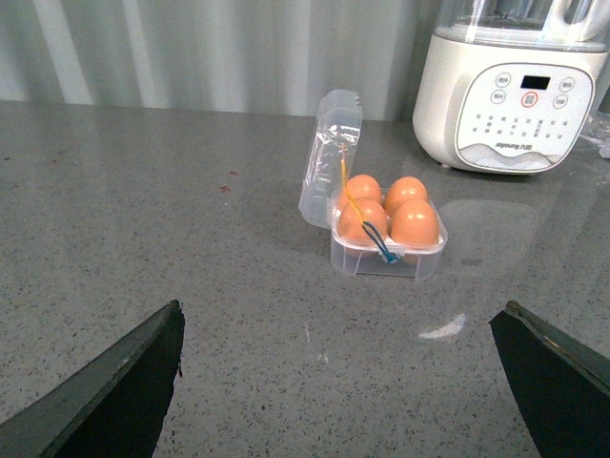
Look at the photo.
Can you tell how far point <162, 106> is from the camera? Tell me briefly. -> Looking through the camera, point <162, 106> is about 75.6 cm away.
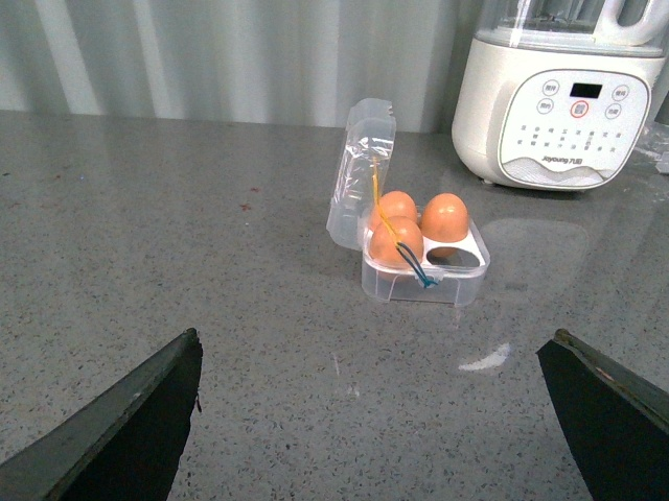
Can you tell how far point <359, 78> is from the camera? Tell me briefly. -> Looking through the camera, point <359, 78> is about 71.6 cm away.
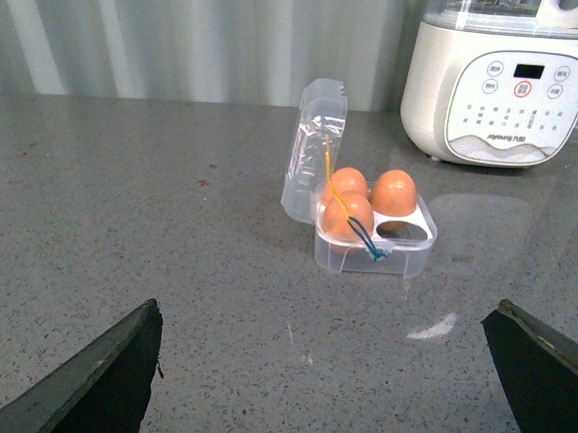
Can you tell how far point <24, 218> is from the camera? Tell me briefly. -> Looking through the camera, point <24, 218> is about 38.1 cm away.
